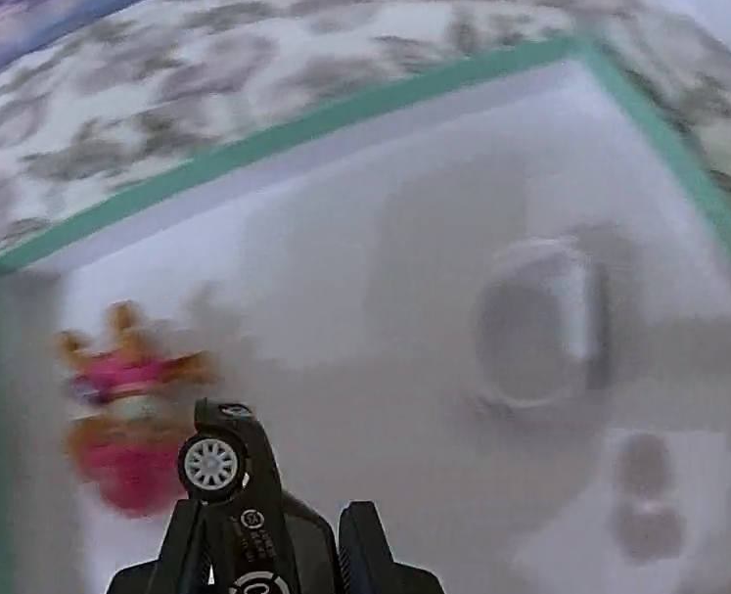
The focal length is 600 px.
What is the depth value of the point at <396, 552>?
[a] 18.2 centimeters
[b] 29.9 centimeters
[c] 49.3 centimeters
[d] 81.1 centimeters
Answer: a
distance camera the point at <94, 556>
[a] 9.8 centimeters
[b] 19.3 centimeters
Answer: b
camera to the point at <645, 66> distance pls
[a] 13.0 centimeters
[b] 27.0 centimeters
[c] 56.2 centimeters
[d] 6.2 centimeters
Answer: b
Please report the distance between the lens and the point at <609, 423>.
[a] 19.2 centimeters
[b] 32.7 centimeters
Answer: a
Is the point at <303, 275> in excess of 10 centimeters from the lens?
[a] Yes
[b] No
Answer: a
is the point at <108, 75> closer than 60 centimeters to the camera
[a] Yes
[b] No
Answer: a
